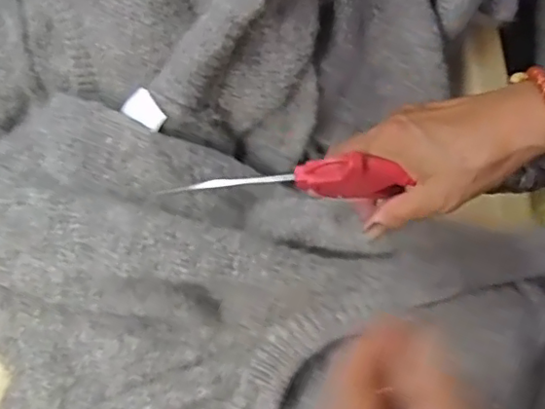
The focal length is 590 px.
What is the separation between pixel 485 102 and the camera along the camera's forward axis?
361mm

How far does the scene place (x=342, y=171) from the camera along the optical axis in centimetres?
37.0

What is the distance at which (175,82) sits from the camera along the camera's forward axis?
1.413ft

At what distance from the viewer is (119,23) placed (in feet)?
1.425

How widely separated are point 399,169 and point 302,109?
0.463ft

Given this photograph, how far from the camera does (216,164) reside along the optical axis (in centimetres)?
47.3

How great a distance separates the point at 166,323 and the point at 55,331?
0.271 feet

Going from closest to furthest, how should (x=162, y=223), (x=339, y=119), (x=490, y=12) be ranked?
(x=162, y=223) → (x=339, y=119) → (x=490, y=12)

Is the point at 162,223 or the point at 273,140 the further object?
the point at 273,140

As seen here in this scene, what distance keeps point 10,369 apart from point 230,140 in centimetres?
25.7

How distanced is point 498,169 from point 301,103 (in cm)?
18.9

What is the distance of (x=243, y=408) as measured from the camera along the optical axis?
444mm

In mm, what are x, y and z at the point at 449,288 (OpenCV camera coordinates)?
(145, 69, 488)

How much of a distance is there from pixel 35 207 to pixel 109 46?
0.134 meters

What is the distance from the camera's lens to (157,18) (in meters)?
0.437

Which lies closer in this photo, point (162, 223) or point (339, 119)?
point (162, 223)

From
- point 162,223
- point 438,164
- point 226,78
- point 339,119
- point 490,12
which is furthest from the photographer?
point 490,12

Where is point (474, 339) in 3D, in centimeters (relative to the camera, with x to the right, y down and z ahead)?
(15.2, 10.1, 44.8)

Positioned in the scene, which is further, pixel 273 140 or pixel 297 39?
pixel 273 140

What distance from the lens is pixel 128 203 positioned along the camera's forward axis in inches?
16.87

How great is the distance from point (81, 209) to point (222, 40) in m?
0.158

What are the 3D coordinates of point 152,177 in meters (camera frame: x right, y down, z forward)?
(-0.093, -0.021, 0.450)

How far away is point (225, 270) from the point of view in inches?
16.65
